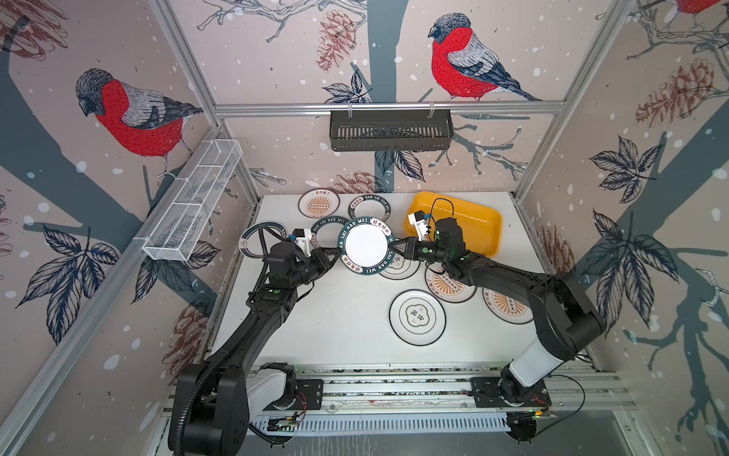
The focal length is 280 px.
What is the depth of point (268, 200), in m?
1.225
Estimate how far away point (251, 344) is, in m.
0.486
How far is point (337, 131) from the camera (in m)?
0.949
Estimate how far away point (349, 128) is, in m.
0.958
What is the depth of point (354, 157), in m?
1.127
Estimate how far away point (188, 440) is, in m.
0.394
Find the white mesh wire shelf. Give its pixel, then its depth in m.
(175, 236), 0.706 m
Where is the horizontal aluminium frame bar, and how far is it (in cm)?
(218, 106), 93.5 cm
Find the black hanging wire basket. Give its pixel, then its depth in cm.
(351, 132), 94.6 cm
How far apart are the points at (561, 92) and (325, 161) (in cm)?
87.3
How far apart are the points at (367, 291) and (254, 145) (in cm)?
70.7
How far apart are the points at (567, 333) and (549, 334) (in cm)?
2.7
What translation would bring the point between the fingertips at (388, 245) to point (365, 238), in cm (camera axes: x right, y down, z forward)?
-6.9, -2.1, -0.1
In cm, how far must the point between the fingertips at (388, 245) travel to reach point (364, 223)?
10.1
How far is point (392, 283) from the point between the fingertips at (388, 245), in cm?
17.8
